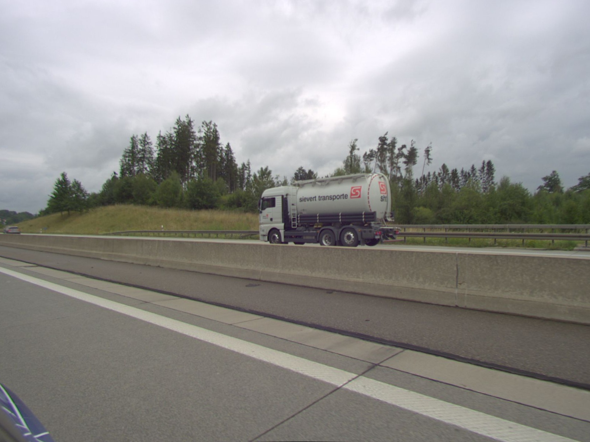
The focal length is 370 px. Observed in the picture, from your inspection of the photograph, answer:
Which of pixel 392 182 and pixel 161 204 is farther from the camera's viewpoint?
pixel 161 204

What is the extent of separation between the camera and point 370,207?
58.2 ft

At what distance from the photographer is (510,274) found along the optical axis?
562 centimetres

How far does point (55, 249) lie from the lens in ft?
65.8

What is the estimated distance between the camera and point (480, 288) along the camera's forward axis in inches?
232

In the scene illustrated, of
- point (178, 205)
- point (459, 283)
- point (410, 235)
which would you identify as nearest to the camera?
point (459, 283)

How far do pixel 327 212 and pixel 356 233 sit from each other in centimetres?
210

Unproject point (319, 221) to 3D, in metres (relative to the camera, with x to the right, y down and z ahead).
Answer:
(1.42, 0.01, 20.66)

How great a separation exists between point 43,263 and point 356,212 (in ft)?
45.0

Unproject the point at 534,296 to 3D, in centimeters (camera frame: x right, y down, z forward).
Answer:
(356, 109, 538)

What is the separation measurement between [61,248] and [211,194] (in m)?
47.6

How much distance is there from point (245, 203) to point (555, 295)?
61.2 meters

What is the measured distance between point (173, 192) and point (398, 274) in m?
73.7

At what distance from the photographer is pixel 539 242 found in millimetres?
19162

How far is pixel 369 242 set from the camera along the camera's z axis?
17.6 m

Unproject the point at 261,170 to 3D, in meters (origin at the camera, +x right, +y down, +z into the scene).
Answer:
(-5.44, -8.03, 59.89)

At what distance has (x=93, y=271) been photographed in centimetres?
1205

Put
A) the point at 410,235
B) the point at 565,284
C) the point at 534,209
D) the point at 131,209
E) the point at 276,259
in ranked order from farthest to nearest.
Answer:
the point at 131,209, the point at 534,209, the point at 410,235, the point at 276,259, the point at 565,284

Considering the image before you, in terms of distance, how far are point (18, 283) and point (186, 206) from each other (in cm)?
6161

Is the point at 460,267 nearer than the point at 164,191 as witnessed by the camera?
Yes

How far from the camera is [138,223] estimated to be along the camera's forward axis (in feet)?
199

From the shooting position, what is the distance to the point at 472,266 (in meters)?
6.00

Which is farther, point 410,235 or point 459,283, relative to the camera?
point 410,235
